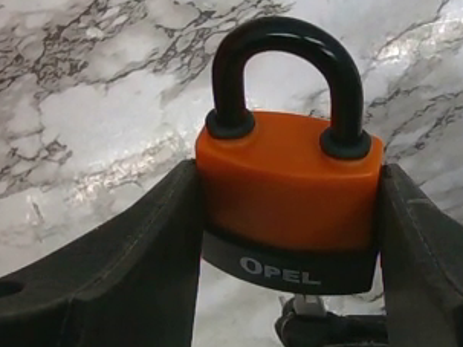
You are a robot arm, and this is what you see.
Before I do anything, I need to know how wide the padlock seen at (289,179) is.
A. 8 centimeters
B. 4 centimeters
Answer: B
